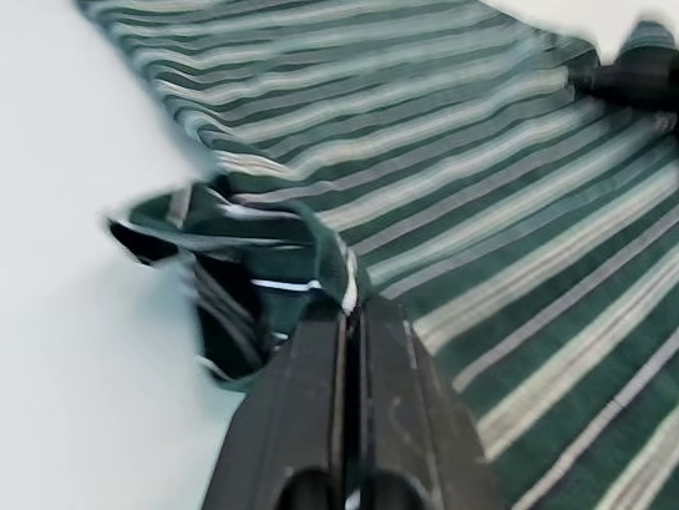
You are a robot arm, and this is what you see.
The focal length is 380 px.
The cloth near column 246, row 251 — depth?
[A] 108 mm
[B] 53 mm
[A]
The surface at column 178, row 13 is how far from the camera?
[A] 172 mm
[B] 255 mm
[B]
How far apart are the cloth near column 246, row 251 and the surface at column 247, row 111 in real space, point to point?
[A] 71 mm
[B] 22 mm
[C] 125 mm
[D] 40 mm
[C]
From the camera's point of view, is the surface at column 247, row 111 or the surface at column 100, row 16 farther away?
[A] the surface at column 247, row 111
[B] the surface at column 100, row 16
[B]
When you look at this photo, can you tell me which of the two, the surface at column 442, row 206 or the surface at column 553, row 402, is positioned farther away from the camera that took it?
[A] the surface at column 442, row 206
[B] the surface at column 553, row 402
[A]
What's the z-distance of the surface at column 569, row 178 from the camera?
[A] 96 mm
[B] 208 mm
[C] 44 mm
[B]
How far is the surface at column 553, row 402 away from the surface at column 442, row 206?
[A] 312 mm
[B] 566 mm
[C] 95 mm
[D] 172 mm
[C]
depth from camera for the surface at column 637, row 181
[A] 214 mm
[B] 25 mm
[C] 52 mm
[D] 105 mm
[A]
